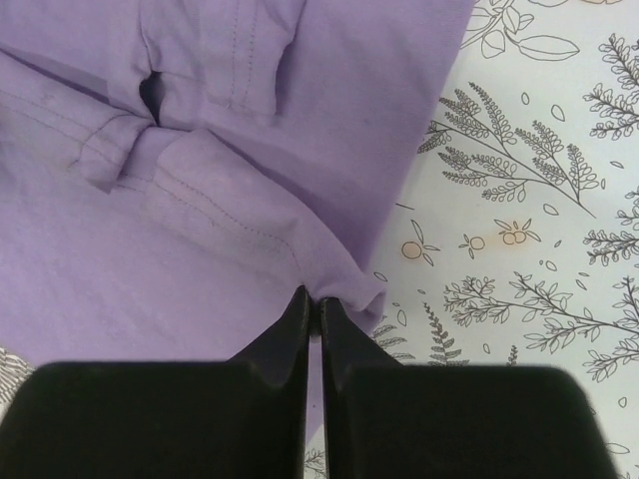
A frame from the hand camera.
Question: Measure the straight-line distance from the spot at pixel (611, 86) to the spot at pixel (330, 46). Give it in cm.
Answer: 10.4 centimetres.

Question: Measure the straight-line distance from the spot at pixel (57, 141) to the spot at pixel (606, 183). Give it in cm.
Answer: 22.8 centimetres.

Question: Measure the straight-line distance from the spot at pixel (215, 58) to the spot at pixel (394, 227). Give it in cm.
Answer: 9.9 centimetres.

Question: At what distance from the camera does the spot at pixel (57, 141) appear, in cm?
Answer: 17.1 centimetres.

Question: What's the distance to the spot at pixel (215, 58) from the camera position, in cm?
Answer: 14.6 centimetres.

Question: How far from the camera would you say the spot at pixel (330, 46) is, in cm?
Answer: 15.5 centimetres.

